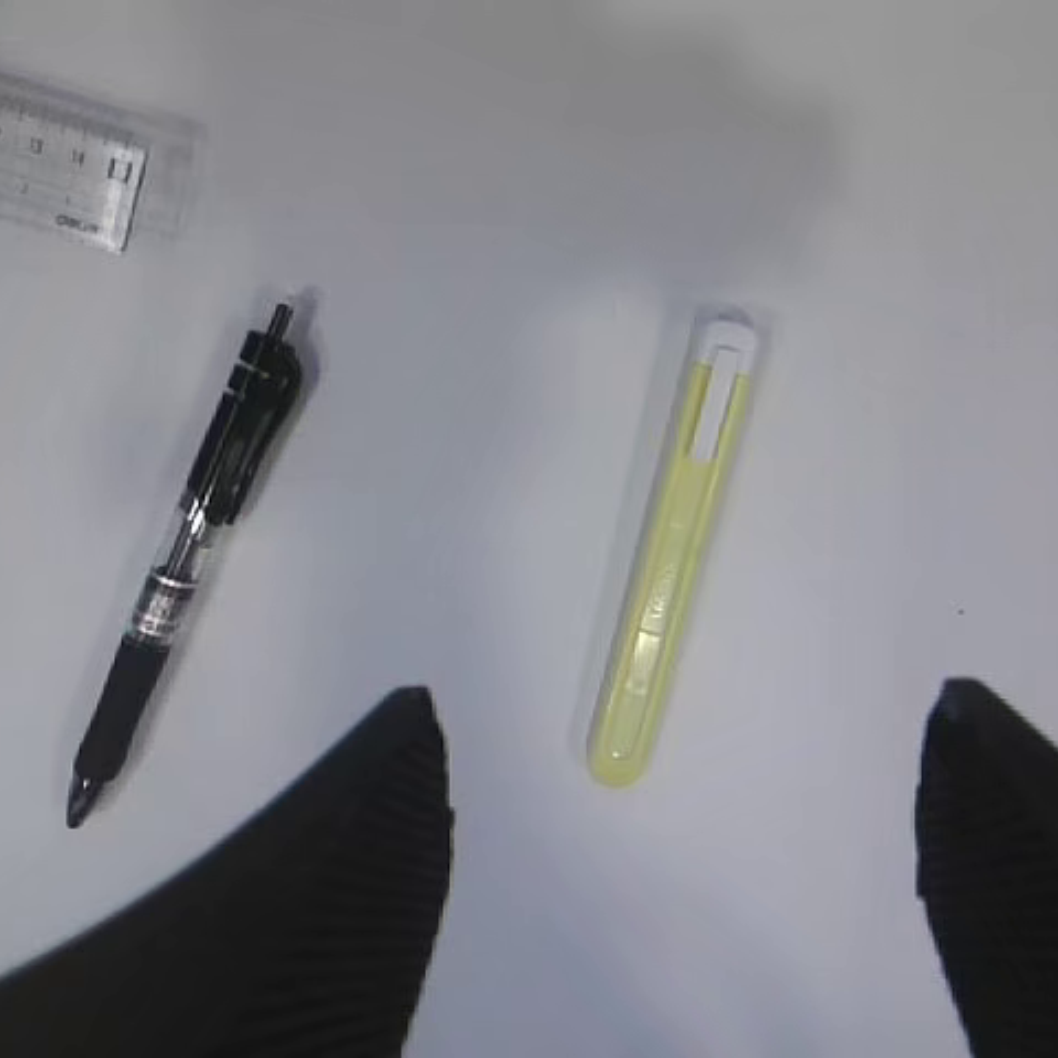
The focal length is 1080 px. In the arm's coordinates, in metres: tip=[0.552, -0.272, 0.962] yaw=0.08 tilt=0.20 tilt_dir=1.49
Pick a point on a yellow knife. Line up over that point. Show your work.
Yellow knife: pixel (673, 574)
Going straight down, the gripper lands at: (643, 440)
Offset right in the picture ≈ 0.007 m
Offset up in the picture ≈ -0.034 m
Picture right, in the arm's axes = (cos(yaw), sin(yaw)) = (cos(0.08), sin(0.08)) = (0.997, 0.080)
Picture up, in the arm's axes = (-sin(yaw), cos(yaw)) = (-0.080, 0.997)
Move = offset right × picture right + offset up × picture up = 0.007 × (0.997, 0.080) + (-0.034) × (-0.080, 0.997) = (0.010, -0.033) m
Target = tip + move = (0.552, -0.272) + (0.010, -0.033) = (0.562, -0.305) m
Distance to move = √(0.010² + (-0.033)²) = 0.034 m
Lined up already (within 0.02 m)? 0.034 ≥ 0.02, so no
